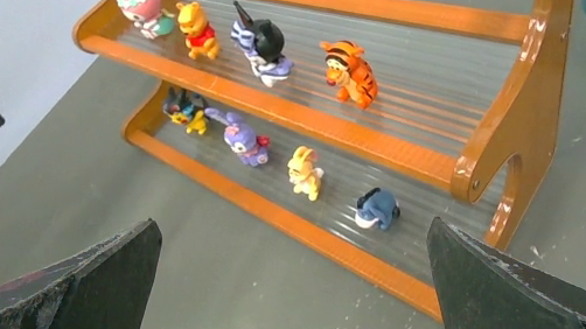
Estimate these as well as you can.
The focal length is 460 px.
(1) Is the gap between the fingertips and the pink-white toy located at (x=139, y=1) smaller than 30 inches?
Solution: yep
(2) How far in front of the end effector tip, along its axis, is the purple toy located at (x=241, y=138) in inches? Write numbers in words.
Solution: ten inches
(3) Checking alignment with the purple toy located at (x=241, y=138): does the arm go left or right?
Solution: left
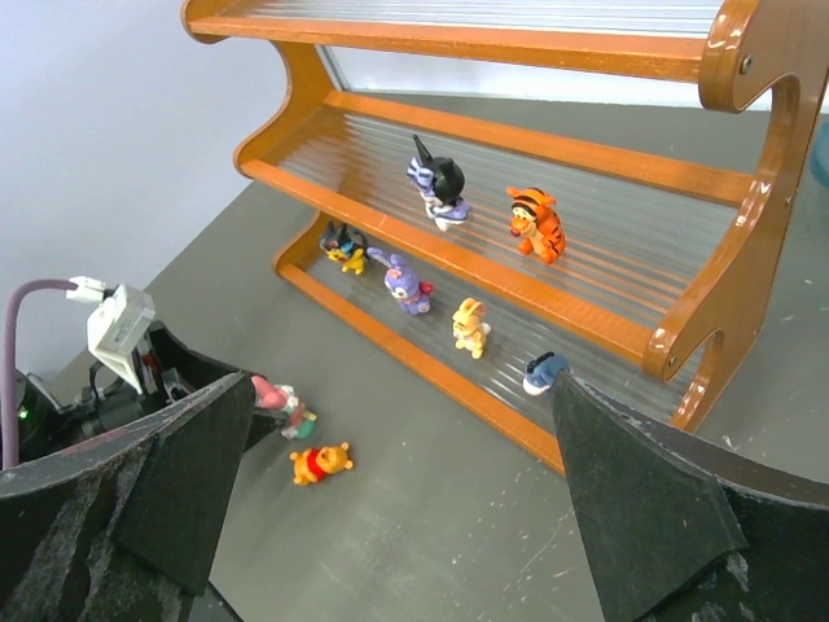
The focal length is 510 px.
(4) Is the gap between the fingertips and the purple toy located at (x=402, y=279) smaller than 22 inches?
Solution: yep
